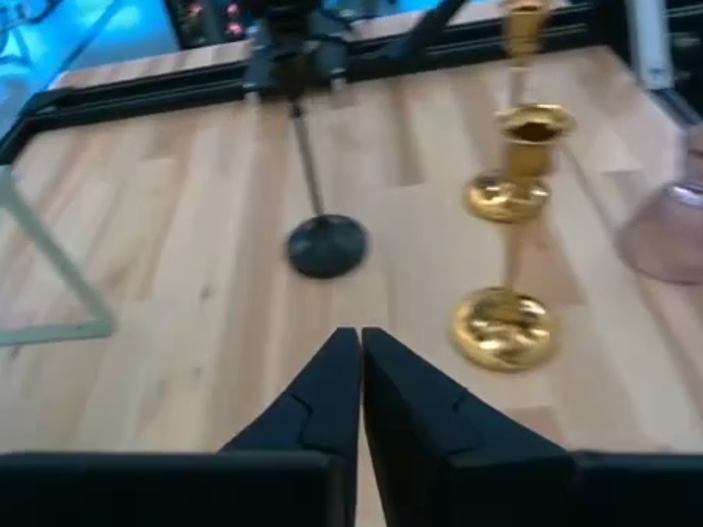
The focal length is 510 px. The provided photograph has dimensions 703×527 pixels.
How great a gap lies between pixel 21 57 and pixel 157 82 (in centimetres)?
371.6

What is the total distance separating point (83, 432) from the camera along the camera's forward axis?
33.8cm

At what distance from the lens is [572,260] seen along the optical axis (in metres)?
0.395

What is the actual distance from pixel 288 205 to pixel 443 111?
0.696 ft

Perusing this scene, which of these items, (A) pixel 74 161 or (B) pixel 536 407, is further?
(A) pixel 74 161

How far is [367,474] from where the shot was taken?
299 millimetres

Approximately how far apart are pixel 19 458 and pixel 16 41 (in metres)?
4.778

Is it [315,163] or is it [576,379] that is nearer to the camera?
[576,379]

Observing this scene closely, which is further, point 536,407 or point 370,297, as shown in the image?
point 370,297

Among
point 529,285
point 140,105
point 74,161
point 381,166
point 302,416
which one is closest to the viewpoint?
point 302,416

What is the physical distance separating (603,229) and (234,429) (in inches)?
12.56

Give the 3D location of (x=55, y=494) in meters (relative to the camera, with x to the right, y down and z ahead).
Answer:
(-0.021, 0.016, 0.034)

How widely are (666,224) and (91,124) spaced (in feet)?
2.193

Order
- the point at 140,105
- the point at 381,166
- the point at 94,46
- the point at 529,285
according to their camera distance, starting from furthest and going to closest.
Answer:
1. the point at 94,46
2. the point at 140,105
3. the point at 381,166
4. the point at 529,285

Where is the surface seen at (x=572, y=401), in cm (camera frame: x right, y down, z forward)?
(13.4, 8.4, 31.7)

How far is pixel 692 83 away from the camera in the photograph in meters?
0.655

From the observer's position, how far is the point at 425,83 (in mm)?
619

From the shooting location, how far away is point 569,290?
37.6 centimetres

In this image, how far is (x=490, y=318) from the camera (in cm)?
34.8

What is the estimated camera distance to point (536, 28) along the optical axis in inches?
13.35

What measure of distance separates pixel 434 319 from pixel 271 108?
1.255ft

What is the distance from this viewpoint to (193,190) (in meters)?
0.526

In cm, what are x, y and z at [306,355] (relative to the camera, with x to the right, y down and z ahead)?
(-3.3, 6.6, 36.3)
